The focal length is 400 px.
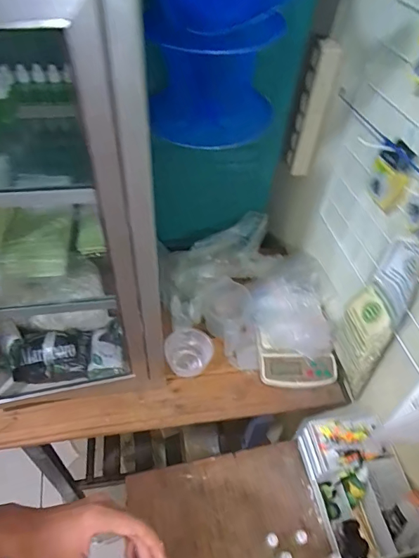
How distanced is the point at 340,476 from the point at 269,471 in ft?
0.442

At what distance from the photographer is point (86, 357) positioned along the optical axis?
781 millimetres

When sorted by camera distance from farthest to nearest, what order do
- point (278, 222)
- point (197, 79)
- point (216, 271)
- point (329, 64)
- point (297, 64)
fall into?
1. point (278, 222)
2. point (216, 271)
3. point (329, 64)
4. point (297, 64)
5. point (197, 79)

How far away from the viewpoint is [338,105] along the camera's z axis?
72.7 centimetres

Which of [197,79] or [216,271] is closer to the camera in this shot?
[197,79]

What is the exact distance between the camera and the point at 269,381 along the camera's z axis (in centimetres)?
80.4

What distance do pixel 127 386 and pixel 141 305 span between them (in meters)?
0.258

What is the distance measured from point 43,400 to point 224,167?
598 mm

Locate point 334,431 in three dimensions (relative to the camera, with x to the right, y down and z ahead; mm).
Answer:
(240, 294, 763)

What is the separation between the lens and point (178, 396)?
794 millimetres

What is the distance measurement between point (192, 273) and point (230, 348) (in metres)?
0.194

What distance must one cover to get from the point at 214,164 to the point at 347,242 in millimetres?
314

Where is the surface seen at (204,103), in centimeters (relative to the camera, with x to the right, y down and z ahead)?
(-0.7, -28.6, 64.6)

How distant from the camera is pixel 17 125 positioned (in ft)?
2.036

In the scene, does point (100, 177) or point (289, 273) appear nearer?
point (100, 177)

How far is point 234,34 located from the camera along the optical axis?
513 mm

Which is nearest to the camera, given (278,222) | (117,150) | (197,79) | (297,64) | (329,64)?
(117,150)

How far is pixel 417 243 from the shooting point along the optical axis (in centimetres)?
57.0

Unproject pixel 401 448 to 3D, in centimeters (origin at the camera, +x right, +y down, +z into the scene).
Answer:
(32.6, 28.8, 67.5)

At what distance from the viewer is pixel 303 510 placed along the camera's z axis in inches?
28.78

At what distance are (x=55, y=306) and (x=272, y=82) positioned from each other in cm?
50.2

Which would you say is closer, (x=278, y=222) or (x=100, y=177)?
(x=100, y=177)

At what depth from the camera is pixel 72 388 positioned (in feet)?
2.413
